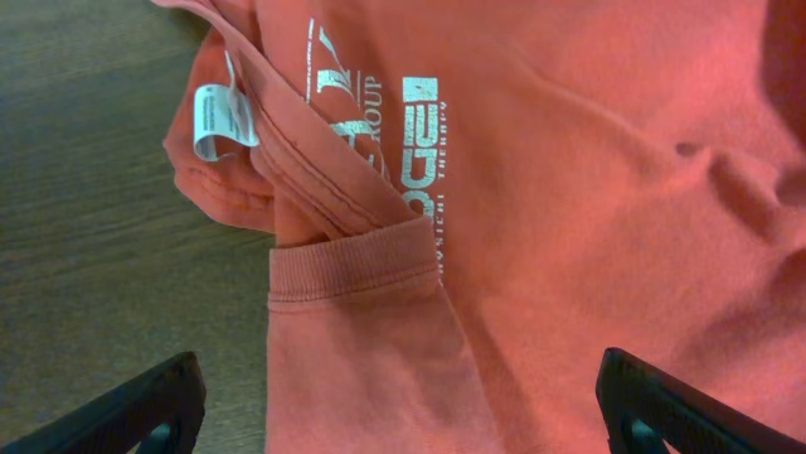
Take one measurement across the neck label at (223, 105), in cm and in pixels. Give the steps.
Actual size: about 2.2 cm
Opposite edges: (194, 111), (250, 100)
Size in the image = sqrt((250 - 194)^2 + (111 - 100)^2) = 57 px
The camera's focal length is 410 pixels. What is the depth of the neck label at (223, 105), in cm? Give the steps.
Distance = focal length * actual size / size in the image = 410 * 2.2 / 57 = 15.8 cm
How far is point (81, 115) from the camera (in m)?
0.214
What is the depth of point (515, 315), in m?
0.158
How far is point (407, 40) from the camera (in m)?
0.194
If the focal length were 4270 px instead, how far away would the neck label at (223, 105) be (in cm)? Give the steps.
Distance = focal length * actual size / size in the image = 4270 * 2.2 / 57 = 164.8 cm
